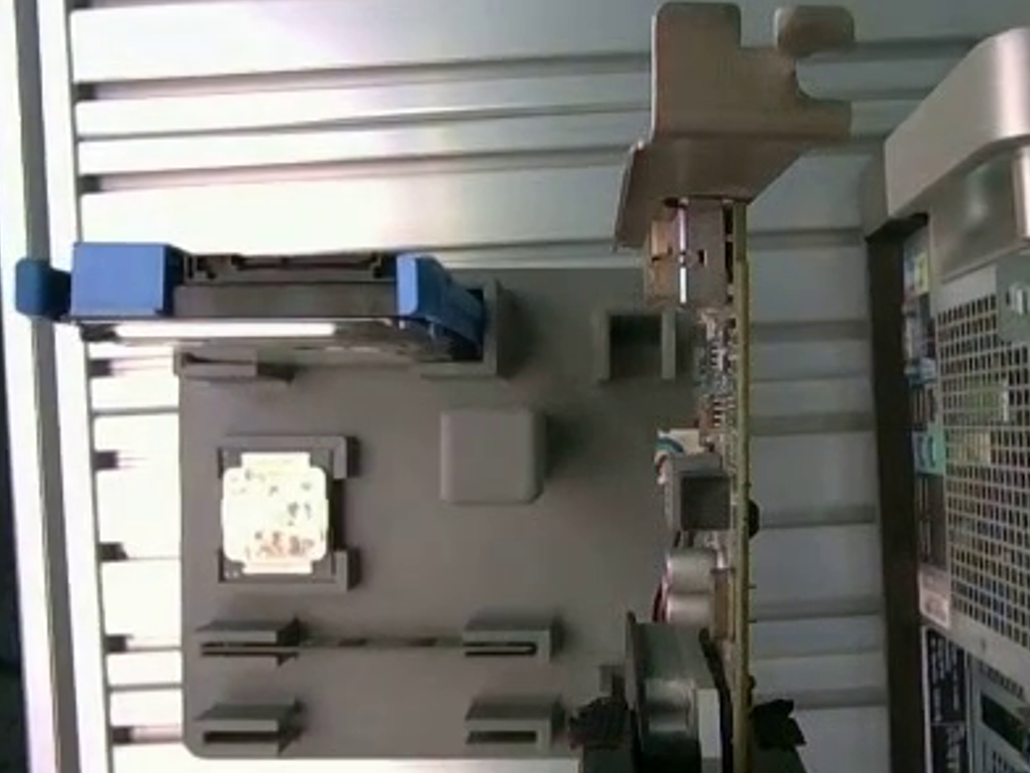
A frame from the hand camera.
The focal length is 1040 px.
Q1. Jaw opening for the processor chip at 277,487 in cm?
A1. 4.5 cm

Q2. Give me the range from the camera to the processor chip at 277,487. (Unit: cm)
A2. 42.5 cm

